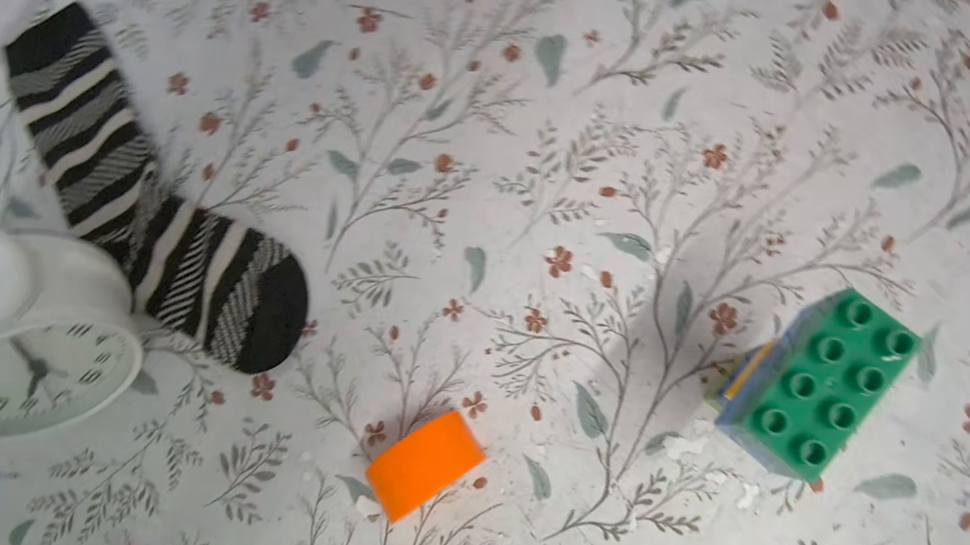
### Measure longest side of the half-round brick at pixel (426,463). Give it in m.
About 0.061 m, I think.

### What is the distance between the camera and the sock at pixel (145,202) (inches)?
Looks like 13.9 in.

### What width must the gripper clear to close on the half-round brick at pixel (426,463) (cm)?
roughly 3.4 cm

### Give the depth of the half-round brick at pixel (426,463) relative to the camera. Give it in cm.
It's 28.6 cm away.

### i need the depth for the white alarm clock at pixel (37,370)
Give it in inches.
I'd estimate 11.4 in.

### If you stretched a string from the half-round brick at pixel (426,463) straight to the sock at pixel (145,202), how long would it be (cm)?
My estimate is 24.9 cm.

